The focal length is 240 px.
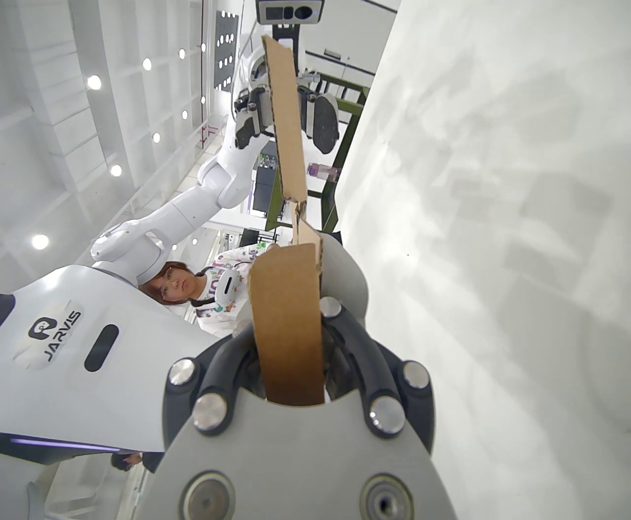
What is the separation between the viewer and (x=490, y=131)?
20.2cm

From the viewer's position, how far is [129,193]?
15.144 ft

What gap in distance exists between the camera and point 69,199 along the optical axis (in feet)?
11.859

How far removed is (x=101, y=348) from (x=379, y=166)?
0.535 m

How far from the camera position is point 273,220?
1181 millimetres

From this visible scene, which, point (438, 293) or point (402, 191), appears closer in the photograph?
point (438, 293)

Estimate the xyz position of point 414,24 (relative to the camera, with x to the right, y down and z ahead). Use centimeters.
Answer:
(16.7, -35.4, 34.9)

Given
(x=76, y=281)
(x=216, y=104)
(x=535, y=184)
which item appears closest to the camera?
(x=535, y=184)

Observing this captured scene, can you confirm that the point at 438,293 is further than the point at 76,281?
No

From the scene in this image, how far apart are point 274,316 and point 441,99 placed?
0.333 metres

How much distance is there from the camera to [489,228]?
0.192 metres

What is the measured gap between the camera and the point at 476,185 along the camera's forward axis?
211 millimetres

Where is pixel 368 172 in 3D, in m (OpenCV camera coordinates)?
(0.117, -0.148, 0.472)

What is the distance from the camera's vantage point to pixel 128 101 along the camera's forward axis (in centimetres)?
395.6

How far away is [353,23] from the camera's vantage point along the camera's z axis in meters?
1.169

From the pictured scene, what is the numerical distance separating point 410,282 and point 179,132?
22.123ft

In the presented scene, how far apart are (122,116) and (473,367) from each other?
5648 millimetres

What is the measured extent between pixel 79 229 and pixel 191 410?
5527 mm

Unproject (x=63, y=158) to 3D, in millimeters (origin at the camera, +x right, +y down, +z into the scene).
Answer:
(-3951, -1384, 3423)

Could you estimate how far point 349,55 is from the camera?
1276 millimetres

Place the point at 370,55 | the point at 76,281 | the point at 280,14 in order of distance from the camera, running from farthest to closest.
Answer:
1. the point at 370,55
2. the point at 76,281
3. the point at 280,14

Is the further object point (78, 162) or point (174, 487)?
point (78, 162)

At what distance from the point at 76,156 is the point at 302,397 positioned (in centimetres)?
545.1
